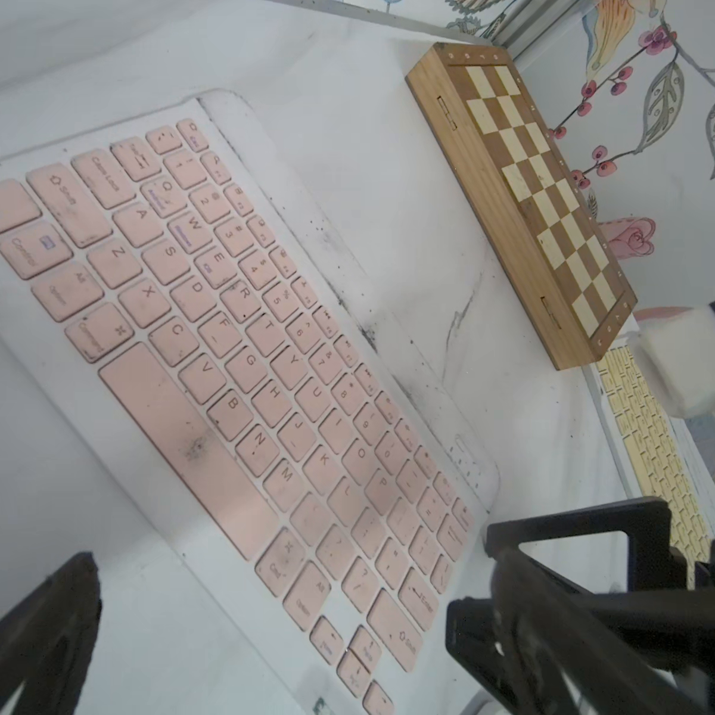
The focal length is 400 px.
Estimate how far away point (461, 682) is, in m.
0.179
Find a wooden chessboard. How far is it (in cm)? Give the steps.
Position in the image: (575, 294)
Opposite edges: (445, 43), (605, 351)
Span in the image = sqrt((605 - 445)^2 + (351 - 43)^2) = 347 px
Physical span ≈ 23.8 cm
Depth = focal length * physical span / span in the image = 400 * 23.8 / 347 = 27.4 cm
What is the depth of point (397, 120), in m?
0.283
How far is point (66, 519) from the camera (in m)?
0.115
